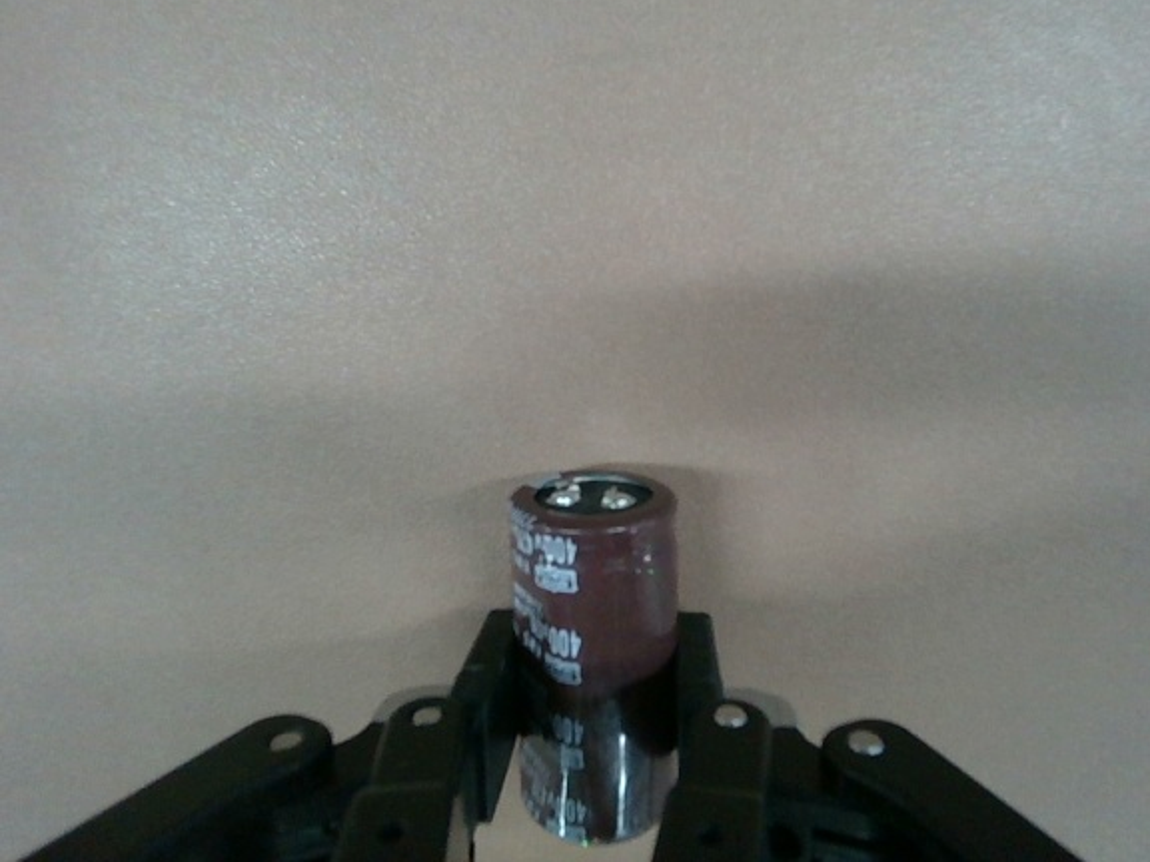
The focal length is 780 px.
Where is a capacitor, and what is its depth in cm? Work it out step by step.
Location: (591, 533)
Edge pixels: (524, 657), (673, 657)
Size in the image = 673 - 524 = 149 px
Actual size ≈ 2.7 cm
Depth = focal length · actual size / size in the image = 780 · 2.7 / 149 = 14.1 cm
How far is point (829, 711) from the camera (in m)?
0.171
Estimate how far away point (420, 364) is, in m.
0.159
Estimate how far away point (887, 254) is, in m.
0.156
